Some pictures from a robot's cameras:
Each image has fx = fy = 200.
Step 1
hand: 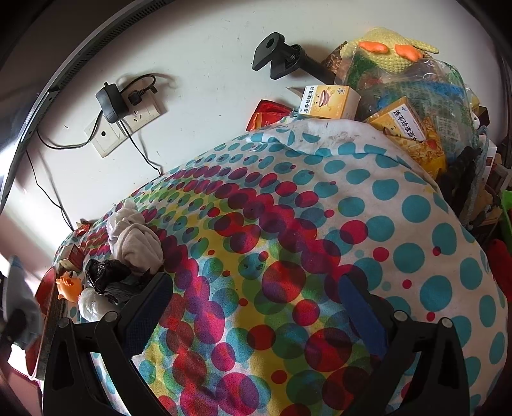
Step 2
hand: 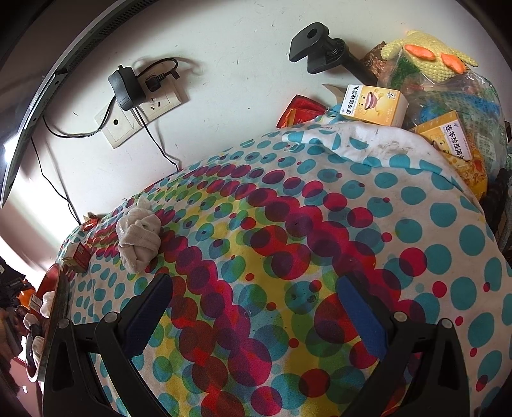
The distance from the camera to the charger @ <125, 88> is 7.9 in.
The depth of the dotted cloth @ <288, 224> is 6.9 in.
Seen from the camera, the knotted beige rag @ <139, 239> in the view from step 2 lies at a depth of 7.8 in.
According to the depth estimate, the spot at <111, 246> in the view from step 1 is 8.3 in from the camera.
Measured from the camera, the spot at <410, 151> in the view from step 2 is 5.6 in away.
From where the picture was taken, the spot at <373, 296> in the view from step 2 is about 3.1 in away.
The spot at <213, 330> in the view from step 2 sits 5.1 in from the camera.
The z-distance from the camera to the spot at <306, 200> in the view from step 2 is 7.3 in.
